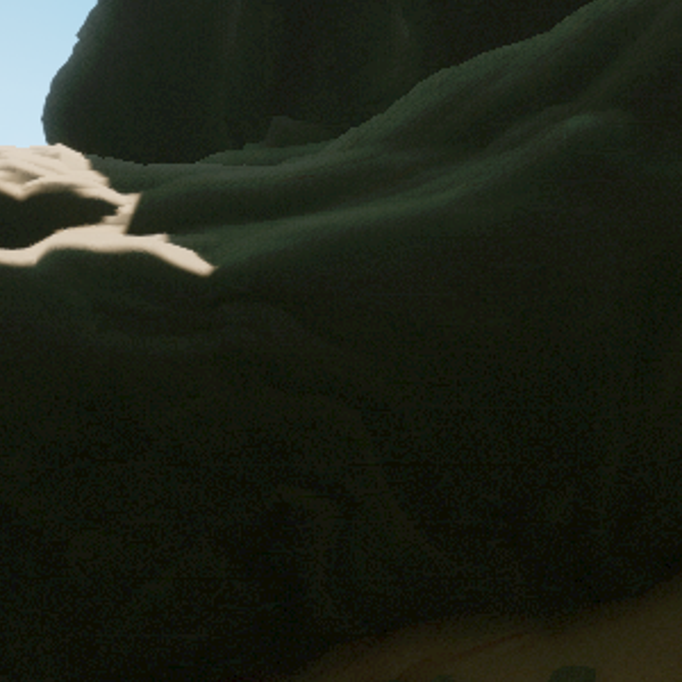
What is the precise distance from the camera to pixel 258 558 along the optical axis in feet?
40.3

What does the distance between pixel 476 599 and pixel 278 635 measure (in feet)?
11.5

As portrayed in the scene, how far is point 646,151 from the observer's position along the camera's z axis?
31.3 ft

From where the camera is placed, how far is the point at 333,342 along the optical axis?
961cm

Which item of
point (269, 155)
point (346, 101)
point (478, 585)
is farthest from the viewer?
point (346, 101)

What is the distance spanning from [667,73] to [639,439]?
5378 mm

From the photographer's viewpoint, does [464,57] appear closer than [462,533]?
No

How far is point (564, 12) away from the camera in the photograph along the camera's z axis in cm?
1999

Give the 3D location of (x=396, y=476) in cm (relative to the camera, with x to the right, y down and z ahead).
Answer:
(85, 188, 1034)

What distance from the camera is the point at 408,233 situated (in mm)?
9095

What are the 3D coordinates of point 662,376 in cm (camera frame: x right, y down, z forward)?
(409, 44, 876)

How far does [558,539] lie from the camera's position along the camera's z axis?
956cm

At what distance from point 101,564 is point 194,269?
16.2 ft

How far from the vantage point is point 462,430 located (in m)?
9.47

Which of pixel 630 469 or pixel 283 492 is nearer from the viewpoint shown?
pixel 630 469

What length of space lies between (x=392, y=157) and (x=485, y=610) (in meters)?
7.61

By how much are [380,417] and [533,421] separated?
225 cm

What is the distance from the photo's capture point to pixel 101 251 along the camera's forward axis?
28.7 ft

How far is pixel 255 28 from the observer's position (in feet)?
87.3

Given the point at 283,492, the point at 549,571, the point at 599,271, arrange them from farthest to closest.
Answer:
the point at 283,492 > the point at 549,571 > the point at 599,271

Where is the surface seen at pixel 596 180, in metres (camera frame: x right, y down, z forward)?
(3.37, -2.11, 9.04)

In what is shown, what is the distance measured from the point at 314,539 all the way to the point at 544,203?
21.3 feet

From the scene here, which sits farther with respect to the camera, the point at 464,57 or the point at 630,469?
the point at 464,57
